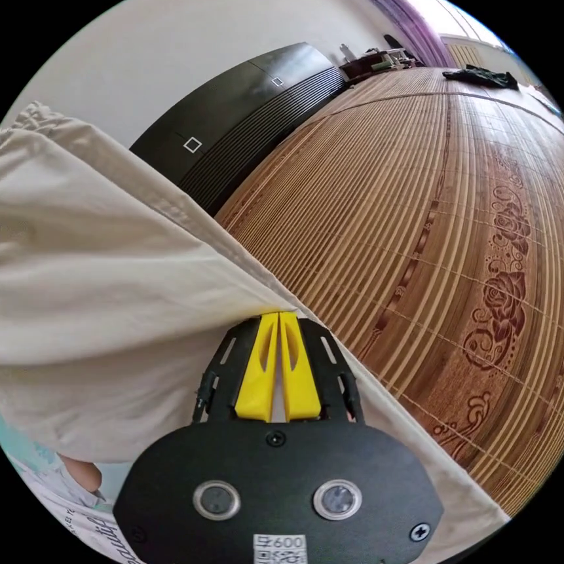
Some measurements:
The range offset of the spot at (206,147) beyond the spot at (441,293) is 1.18 meters.
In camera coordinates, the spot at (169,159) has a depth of 1.30 meters.
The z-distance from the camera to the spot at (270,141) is 1.63 meters.
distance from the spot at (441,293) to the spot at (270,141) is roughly 2.08 meters
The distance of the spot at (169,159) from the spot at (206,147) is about 0.36 meters.
